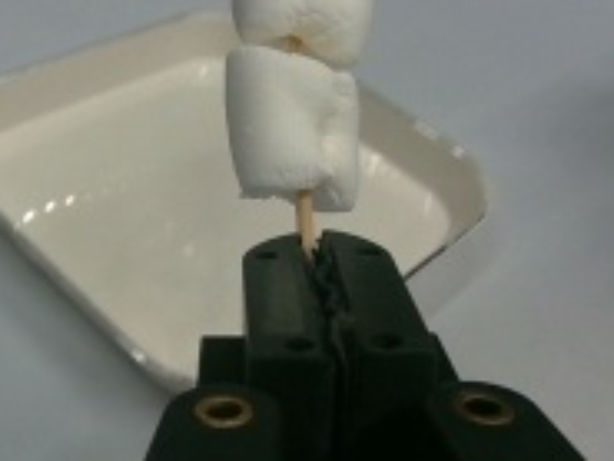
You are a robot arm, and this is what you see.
[request] Where along the depth axis is the surface at (x=575, y=283), counting from the camera?
[reply] Somewhere near 26.5 centimeters.
[request] How much distance lies between the marshmallow skewer at (x=297, y=38) and the tray at (x=38, y=124), point to point?
[reply] Straight line: 18.6 centimeters.
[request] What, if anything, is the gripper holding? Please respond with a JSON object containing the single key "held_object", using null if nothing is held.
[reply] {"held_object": "wooden skewer with marshmallows"}
[request] Which sits closer to the camera, the marshmallow skewer at (x=297, y=38) or the tray at (x=38, y=124), in this frame?
[reply] That's the marshmallow skewer.
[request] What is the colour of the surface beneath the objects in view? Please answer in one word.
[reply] Grey
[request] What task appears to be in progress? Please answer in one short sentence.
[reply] The robot appears to be moving a skewer of marshmallows over a white tray.
